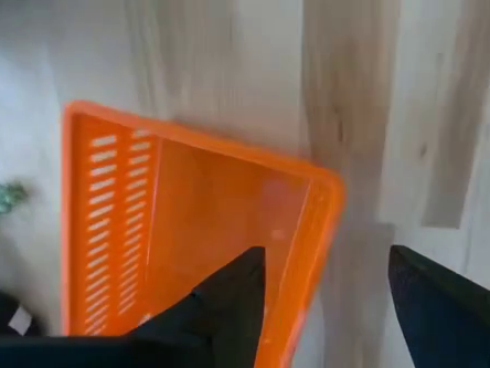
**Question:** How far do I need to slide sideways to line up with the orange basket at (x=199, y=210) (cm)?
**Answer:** 6.8 centimeters left

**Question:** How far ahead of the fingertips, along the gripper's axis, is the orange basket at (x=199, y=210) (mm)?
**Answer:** 95 millimeters

